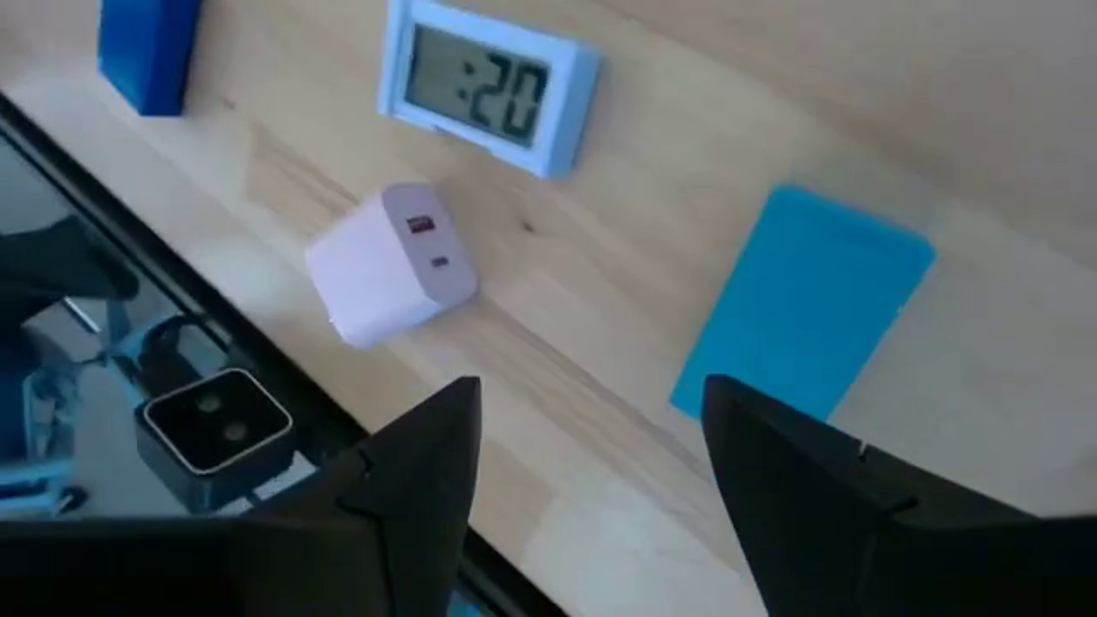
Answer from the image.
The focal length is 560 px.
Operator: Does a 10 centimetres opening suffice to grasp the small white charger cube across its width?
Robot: yes
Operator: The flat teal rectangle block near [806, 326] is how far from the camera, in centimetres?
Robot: 12.6 centimetres
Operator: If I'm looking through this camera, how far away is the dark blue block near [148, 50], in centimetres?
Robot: 22.0 centimetres
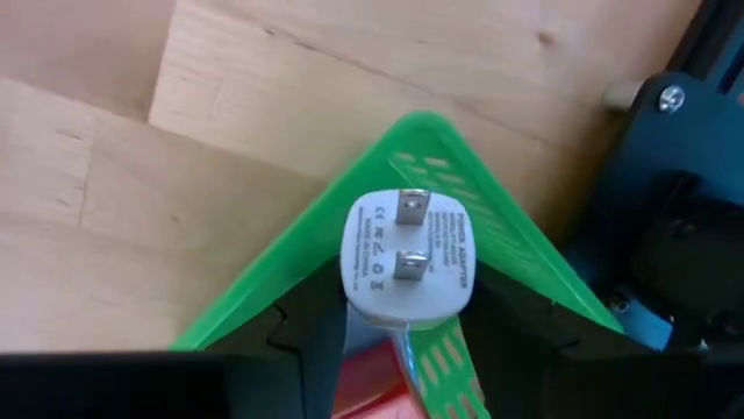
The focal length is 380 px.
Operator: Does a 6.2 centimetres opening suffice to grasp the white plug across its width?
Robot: yes
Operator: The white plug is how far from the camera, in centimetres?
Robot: 8.1 centimetres
